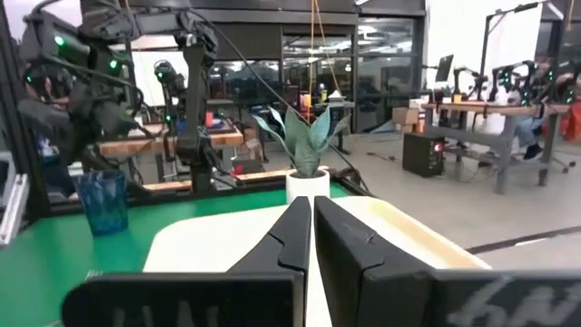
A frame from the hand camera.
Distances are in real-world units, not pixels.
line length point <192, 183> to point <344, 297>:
73.2 cm
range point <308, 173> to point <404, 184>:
292.0 cm
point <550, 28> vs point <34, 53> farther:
point <550, 28>
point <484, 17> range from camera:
370.0 cm
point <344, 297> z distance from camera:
7.1 cm
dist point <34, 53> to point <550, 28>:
518.2 cm
